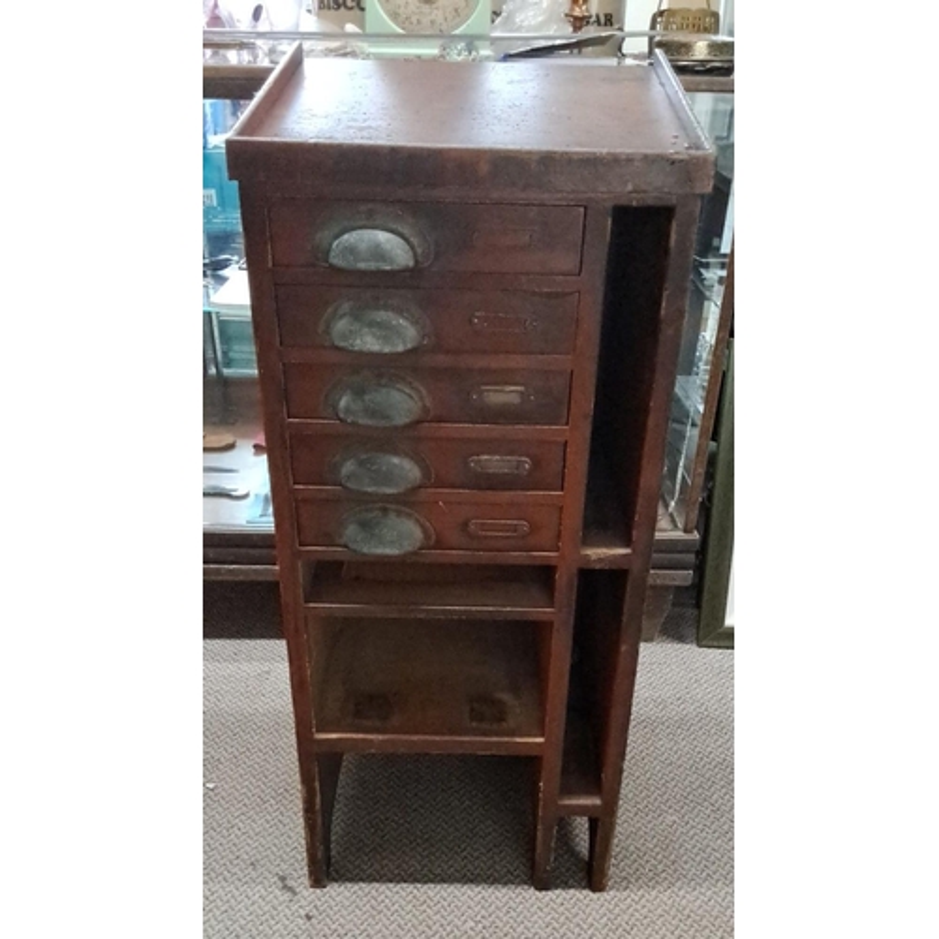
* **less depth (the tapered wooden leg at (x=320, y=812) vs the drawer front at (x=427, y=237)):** the drawer front
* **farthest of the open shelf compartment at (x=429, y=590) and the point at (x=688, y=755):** the point at (x=688, y=755)
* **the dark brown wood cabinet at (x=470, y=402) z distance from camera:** 1.68 metres
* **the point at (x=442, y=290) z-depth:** 1.61 metres
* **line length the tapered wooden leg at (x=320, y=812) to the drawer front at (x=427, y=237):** 0.86 metres
